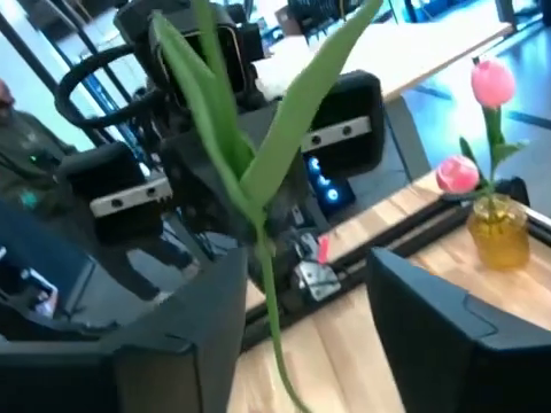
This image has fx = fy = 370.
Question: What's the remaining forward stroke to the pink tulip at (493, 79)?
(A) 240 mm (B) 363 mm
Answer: (A)

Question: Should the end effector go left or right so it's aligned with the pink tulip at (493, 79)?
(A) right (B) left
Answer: (A)

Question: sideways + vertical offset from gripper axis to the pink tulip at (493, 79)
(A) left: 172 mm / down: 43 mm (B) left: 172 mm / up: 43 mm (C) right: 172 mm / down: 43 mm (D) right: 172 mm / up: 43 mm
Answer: (D)

